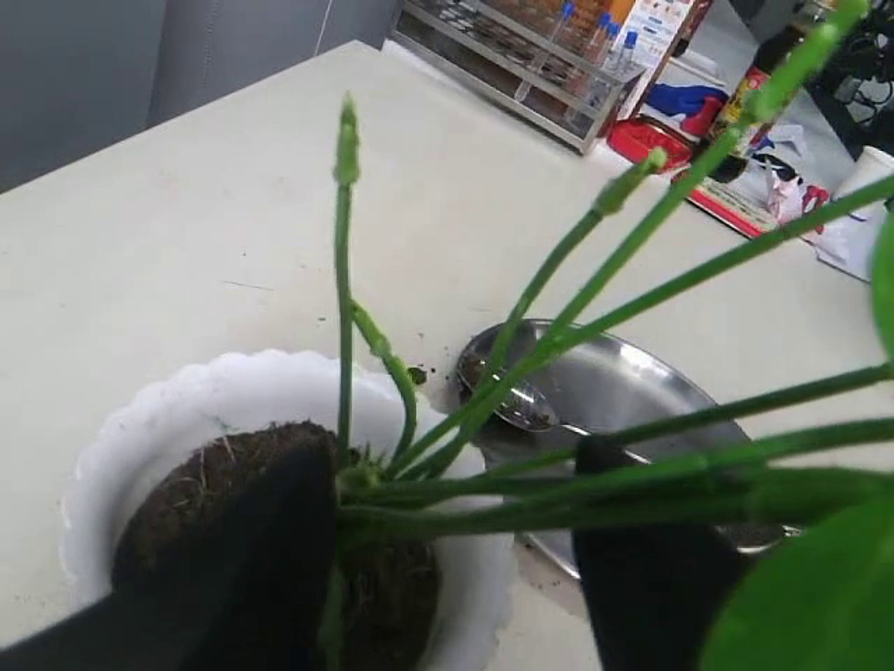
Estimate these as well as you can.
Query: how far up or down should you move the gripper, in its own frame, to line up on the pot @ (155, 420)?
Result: 3.2 cm down
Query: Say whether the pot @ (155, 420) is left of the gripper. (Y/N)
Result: Y
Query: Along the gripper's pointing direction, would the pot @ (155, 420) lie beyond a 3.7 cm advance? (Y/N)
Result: Y
